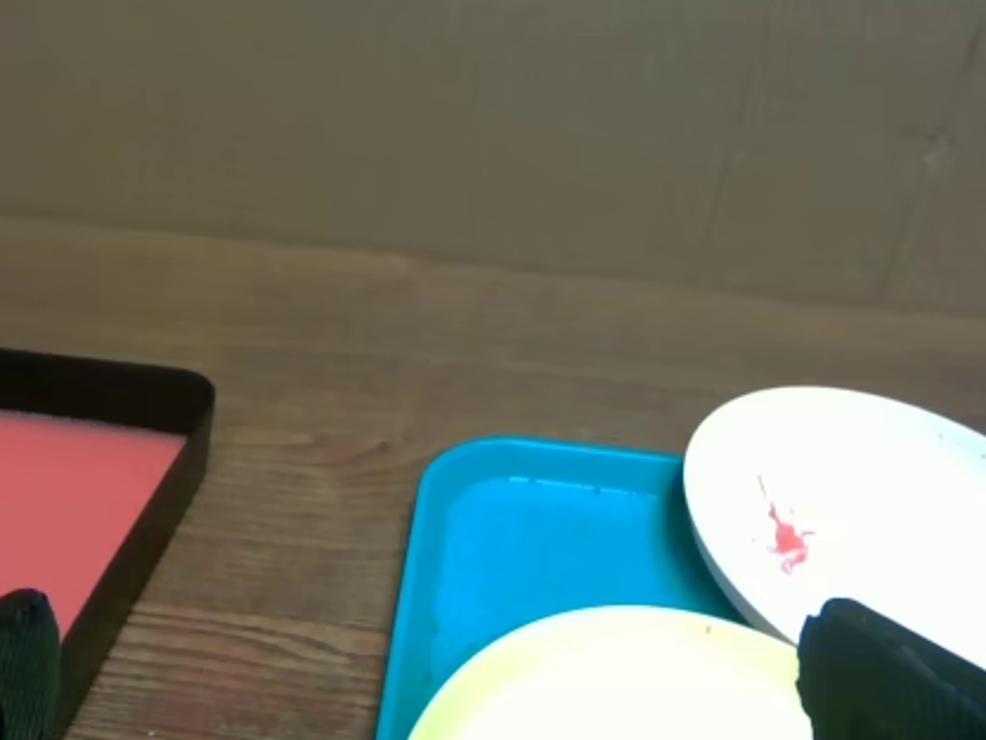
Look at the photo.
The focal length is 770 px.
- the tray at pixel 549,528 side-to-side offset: 5.4 cm right
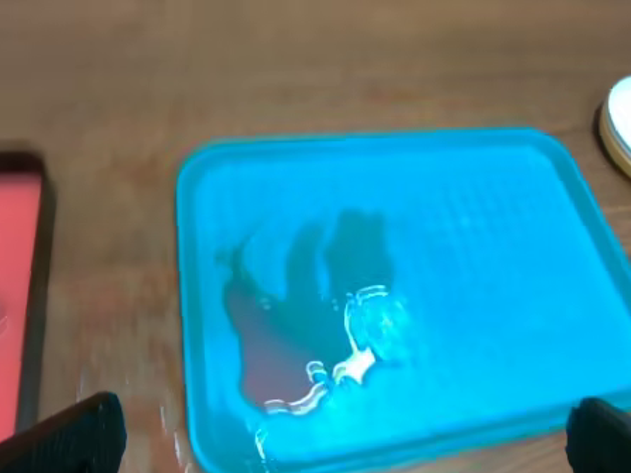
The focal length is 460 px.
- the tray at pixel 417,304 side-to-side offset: 6.1 cm right
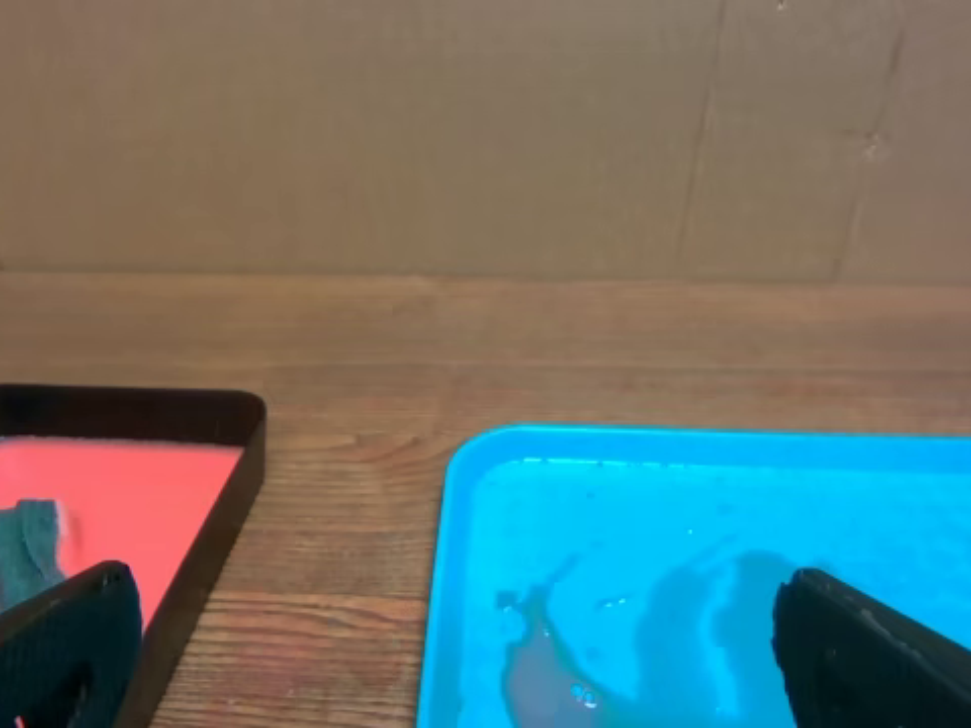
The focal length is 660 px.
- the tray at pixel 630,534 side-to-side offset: 8.5 cm right
